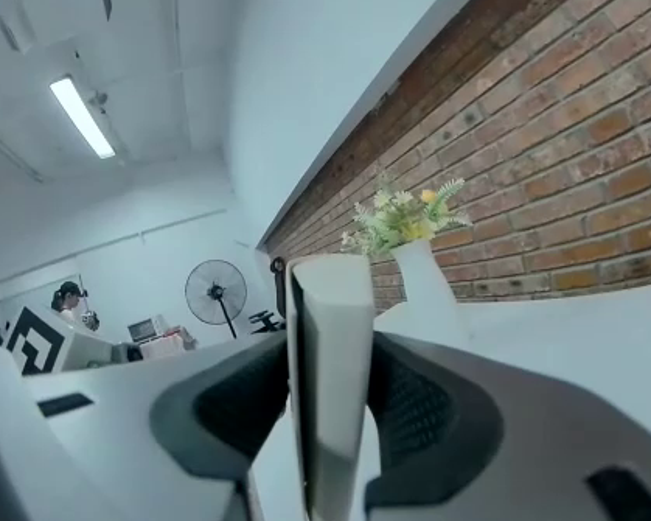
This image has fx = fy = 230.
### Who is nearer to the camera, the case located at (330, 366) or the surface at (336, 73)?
case located at (330, 366)

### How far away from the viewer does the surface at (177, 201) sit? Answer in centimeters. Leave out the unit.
303.5

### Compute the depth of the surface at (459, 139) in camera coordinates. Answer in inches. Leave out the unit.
21.7

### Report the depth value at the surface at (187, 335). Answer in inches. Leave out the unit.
109.8

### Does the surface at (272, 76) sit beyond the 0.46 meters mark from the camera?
yes

